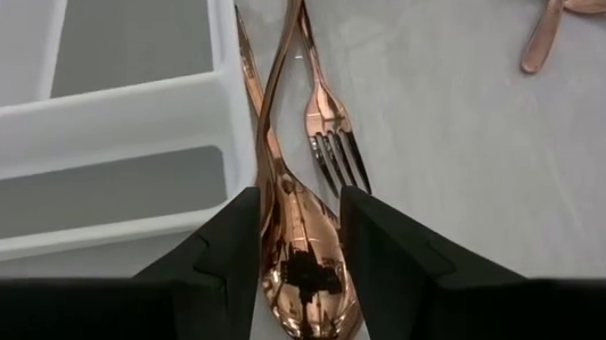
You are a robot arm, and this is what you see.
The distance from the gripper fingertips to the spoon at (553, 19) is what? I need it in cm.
roughly 20.4 cm
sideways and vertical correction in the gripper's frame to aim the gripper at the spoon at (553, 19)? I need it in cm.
right 15.4 cm and up 4.5 cm
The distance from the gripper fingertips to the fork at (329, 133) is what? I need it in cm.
roughly 8.4 cm
